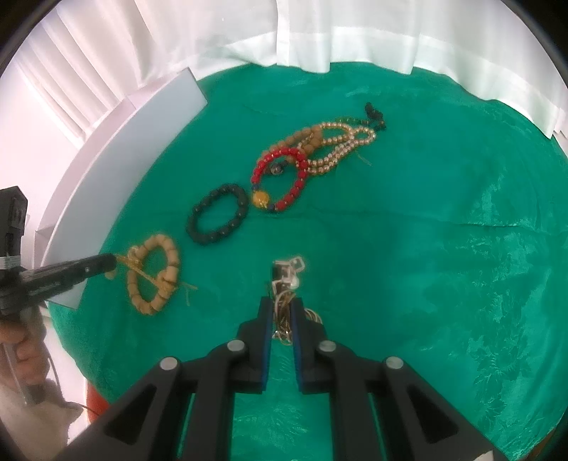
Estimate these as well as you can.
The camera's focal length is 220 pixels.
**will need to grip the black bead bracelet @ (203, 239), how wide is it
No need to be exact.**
Close to 8cm.

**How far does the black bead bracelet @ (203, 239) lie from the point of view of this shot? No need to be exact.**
22cm or so.

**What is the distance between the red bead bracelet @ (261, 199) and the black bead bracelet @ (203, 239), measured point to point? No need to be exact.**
Straight line: 7cm.

